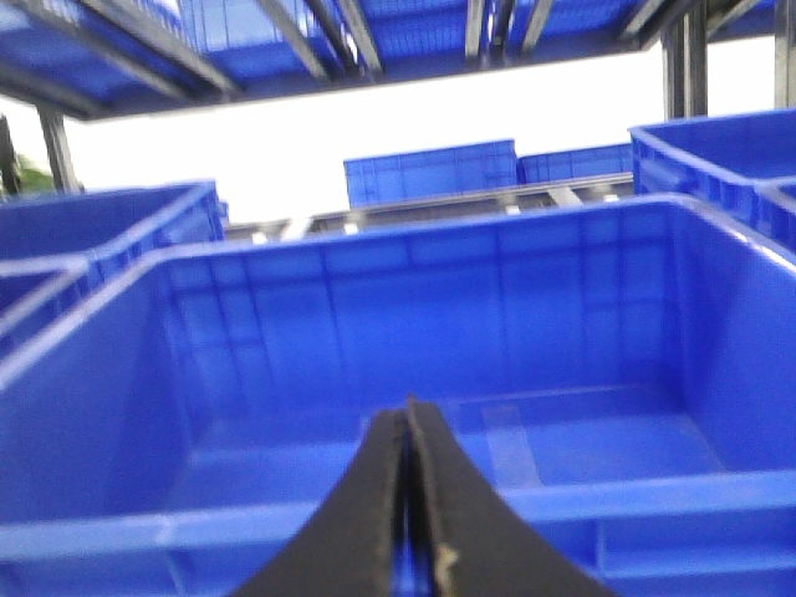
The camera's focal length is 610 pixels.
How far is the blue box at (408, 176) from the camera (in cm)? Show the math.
True size ≈ 42.7 cm
Endpoints: (347, 184), (514, 163)
Size in pixels = sqrt((514 - 347)^2 + (184 - 163)^2) = 168 px
Depth = focal length * true size / size in pixels = 610 * 42.7 / 168 = 155.0 cm
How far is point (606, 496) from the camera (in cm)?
19.3
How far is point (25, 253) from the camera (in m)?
0.866
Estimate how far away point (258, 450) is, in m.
0.509
